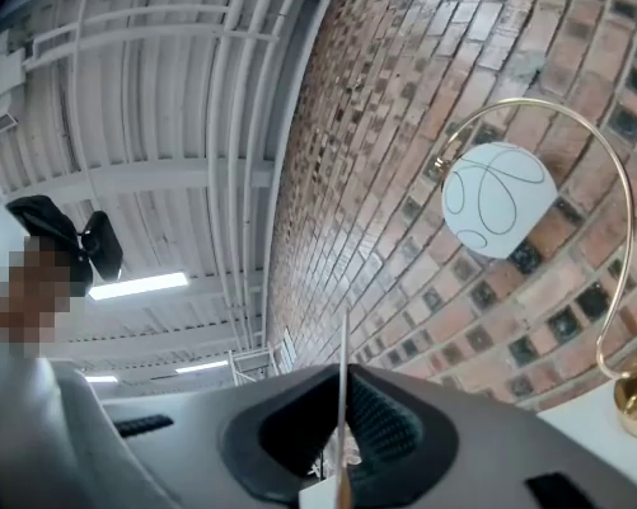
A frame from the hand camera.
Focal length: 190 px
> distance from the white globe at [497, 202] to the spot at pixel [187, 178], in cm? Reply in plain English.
Straight-line distance, the white globe at [497, 202] to the spot at pixel [187, 178]: 194.7 cm.
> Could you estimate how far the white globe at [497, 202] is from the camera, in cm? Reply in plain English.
The white globe at [497, 202] lies at roughly 12.7 cm from the camera.
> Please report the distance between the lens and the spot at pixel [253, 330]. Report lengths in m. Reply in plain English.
The distance from the camera to the spot at pixel [253, 330] is 3.908 m.
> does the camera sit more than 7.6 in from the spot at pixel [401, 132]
yep
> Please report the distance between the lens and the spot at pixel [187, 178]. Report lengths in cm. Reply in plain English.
The camera is separated from the spot at pixel [187, 178] by 145.8 cm.
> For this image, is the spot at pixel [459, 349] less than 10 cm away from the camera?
nope
